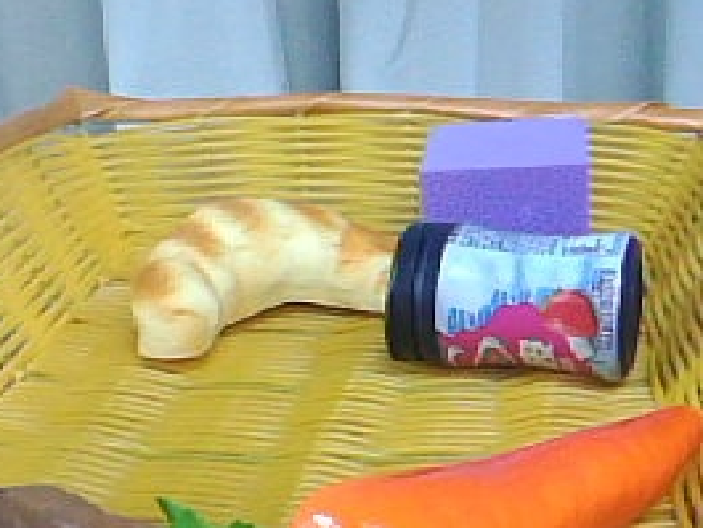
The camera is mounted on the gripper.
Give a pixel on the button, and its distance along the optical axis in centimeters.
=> not in the image
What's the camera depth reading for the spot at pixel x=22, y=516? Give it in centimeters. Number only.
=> 30.0
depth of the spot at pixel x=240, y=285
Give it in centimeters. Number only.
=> 46.5
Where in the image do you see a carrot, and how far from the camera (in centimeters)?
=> x=500, y=500, 29.1cm
